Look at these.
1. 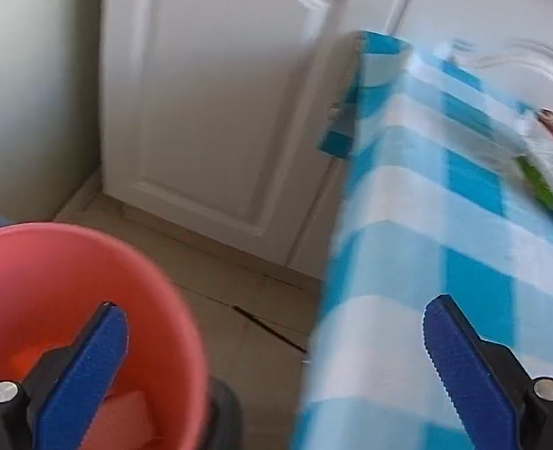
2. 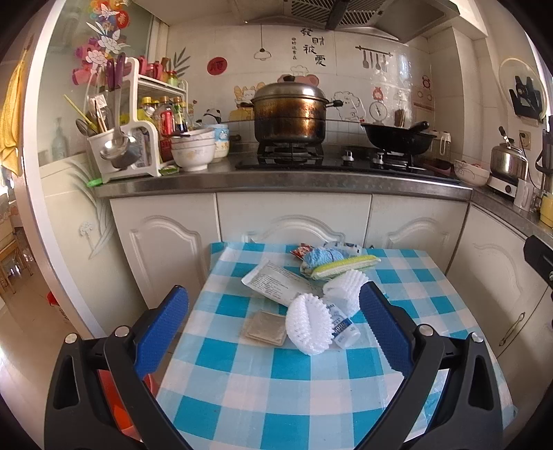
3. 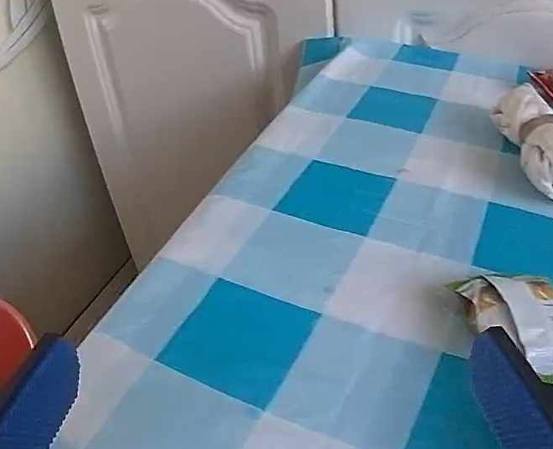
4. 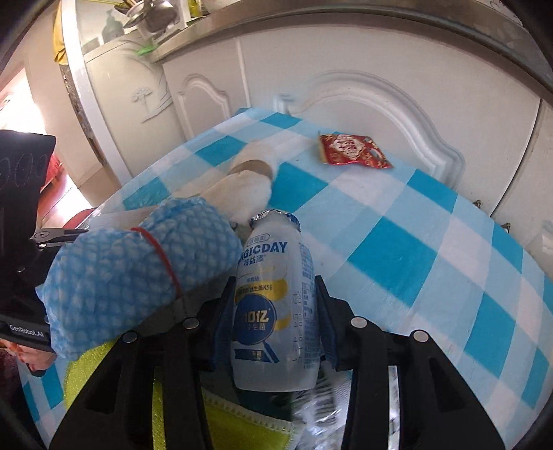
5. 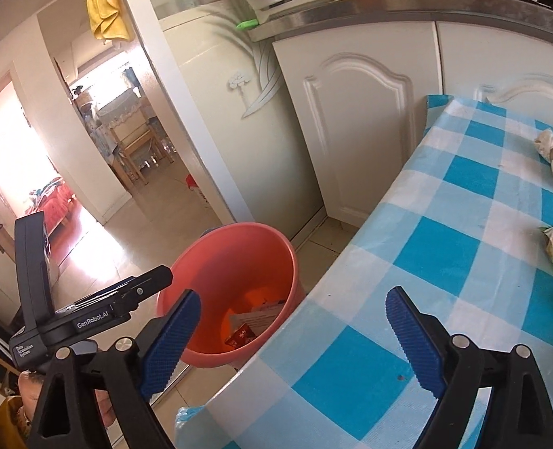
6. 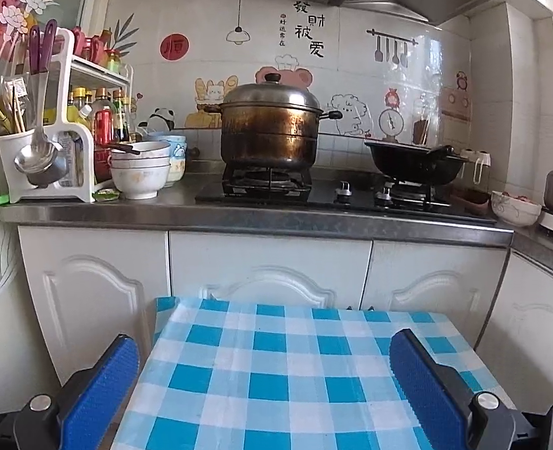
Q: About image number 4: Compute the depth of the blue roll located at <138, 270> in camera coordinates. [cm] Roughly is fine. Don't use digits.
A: eight centimetres
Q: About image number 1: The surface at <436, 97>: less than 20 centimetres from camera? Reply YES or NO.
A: NO
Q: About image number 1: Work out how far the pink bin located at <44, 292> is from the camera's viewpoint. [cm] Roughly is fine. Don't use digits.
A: thirty centimetres
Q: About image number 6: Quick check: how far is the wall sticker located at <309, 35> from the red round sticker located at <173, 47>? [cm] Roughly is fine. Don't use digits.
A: forty-nine centimetres
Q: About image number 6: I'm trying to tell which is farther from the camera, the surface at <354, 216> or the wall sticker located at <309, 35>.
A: the wall sticker located at <309, 35>
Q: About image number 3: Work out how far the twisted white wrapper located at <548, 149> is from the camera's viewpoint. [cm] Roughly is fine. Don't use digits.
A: twenty-six centimetres
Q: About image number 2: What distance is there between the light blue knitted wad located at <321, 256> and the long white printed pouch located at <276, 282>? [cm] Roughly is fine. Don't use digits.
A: ten centimetres
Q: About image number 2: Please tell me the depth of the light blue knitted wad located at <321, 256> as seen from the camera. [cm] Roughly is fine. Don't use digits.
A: thirty-nine centimetres
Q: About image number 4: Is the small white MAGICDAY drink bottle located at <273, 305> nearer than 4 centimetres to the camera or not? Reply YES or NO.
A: NO
